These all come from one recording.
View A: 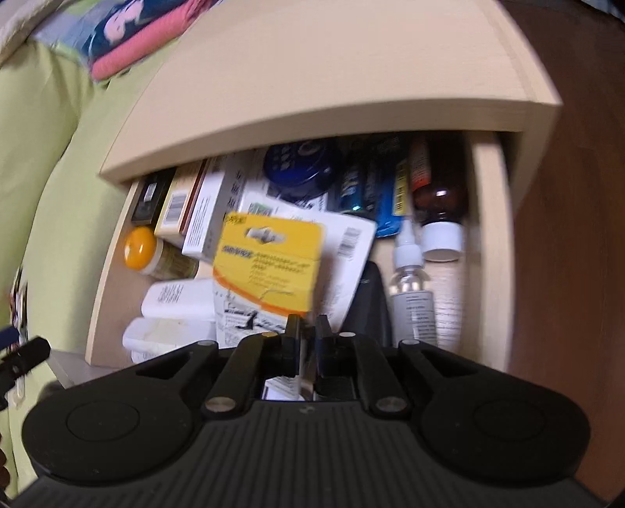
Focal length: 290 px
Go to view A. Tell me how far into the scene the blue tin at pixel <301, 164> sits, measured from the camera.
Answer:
8.7 inches
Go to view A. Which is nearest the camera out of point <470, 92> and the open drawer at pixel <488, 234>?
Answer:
point <470, 92>
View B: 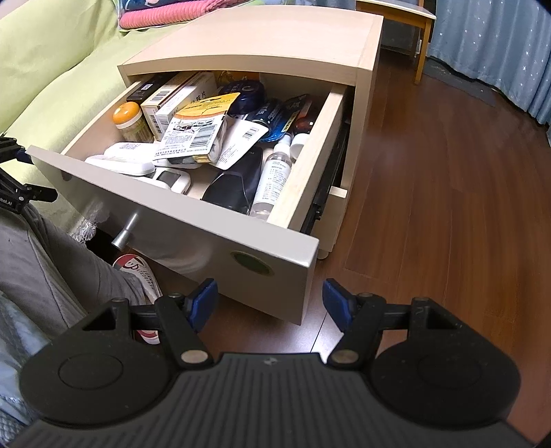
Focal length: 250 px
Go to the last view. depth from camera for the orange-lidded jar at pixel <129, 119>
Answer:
12.2 inches
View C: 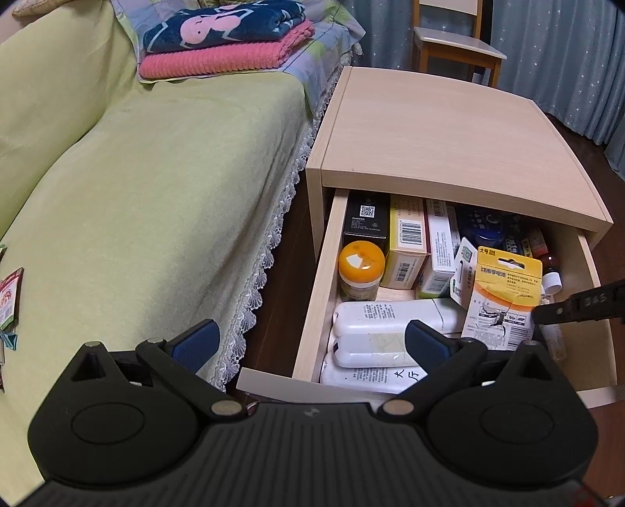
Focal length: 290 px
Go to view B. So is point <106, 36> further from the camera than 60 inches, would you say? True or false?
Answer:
false
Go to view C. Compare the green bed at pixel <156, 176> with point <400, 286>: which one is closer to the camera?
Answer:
point <400, 286>
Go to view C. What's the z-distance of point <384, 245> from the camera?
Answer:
11.5 inches
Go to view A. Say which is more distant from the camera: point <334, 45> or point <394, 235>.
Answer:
point <394, 235>
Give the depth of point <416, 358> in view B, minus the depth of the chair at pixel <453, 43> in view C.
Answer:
-32.0 inches
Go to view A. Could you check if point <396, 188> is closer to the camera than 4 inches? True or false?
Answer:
false
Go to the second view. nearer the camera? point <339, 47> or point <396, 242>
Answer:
point <339, 47>
